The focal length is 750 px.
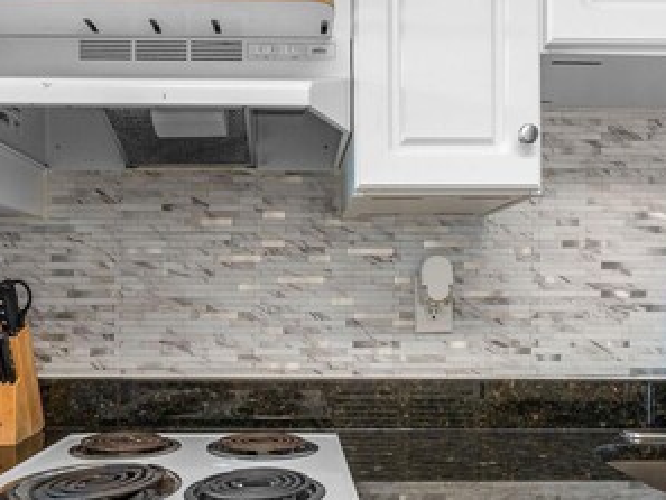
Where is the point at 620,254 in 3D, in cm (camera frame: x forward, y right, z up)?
(168, 63, -1)

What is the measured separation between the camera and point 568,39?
1.35 m

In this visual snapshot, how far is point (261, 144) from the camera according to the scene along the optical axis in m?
1.61

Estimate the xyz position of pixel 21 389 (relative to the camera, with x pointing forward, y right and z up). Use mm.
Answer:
(1436, -611, -273)

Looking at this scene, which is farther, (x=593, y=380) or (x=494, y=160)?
(x=593, y=380)

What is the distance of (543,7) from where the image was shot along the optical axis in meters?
1.36

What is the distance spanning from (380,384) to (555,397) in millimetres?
379

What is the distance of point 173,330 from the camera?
63.9 inches

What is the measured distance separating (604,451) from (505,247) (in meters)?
0.47

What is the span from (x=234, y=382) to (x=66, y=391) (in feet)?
1.18

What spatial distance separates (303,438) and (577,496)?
0.55 metres

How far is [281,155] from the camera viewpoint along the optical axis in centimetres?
163

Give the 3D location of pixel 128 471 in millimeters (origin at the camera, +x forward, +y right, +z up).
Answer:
(1134, -317, -345)

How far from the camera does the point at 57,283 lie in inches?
63.6

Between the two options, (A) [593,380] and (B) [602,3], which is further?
(A) [593,380]

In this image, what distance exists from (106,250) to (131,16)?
0.56 metres

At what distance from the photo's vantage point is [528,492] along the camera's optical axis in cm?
113

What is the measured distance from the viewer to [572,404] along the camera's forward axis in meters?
1.63

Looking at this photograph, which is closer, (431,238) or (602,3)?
(602,3)

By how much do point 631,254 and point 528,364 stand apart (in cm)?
33

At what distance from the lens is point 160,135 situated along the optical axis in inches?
57.1
